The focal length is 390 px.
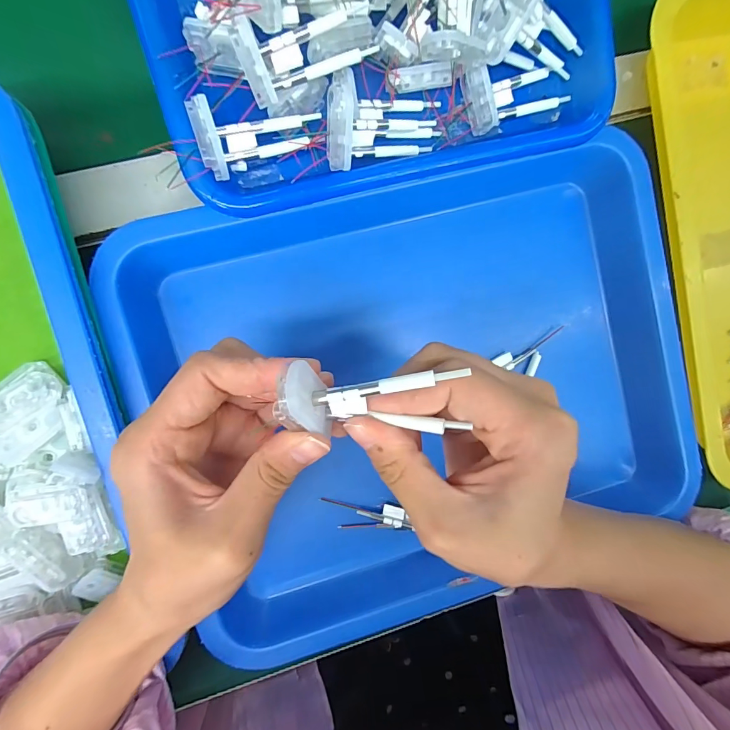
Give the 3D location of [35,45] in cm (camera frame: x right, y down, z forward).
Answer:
(-62.0, -60.0, 73.7)

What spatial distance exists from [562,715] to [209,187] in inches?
12.63

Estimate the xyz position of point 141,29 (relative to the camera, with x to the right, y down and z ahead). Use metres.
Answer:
(-0.107, -0.161, 0.188)

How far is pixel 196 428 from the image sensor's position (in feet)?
0.475

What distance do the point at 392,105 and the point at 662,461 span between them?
11.35 inches

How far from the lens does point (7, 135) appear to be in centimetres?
18.3

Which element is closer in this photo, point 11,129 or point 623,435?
point 11,129

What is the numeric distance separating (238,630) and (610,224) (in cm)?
34.6

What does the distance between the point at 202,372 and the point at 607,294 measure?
0.265m

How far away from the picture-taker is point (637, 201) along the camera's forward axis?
0.240m

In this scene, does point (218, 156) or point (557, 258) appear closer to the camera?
point (218, 156)

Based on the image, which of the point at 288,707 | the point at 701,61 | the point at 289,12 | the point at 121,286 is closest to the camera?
the point at 289,12

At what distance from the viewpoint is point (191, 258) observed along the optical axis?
23.7cm

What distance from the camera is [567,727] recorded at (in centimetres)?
18.3

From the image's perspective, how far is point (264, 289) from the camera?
0.244 metres

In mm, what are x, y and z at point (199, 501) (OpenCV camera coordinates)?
(-62, 51, 144)

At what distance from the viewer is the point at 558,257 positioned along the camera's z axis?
0.271 m

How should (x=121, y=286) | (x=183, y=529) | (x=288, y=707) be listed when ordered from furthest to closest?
1. (x=288, y=707)
2. (x=121, y=286)
3. (x=183, y=529)

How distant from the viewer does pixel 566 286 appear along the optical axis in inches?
10.79

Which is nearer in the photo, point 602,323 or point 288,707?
point 288,707

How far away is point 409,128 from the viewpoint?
221 millimetres

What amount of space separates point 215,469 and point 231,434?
0.016 meters

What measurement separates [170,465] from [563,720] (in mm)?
220
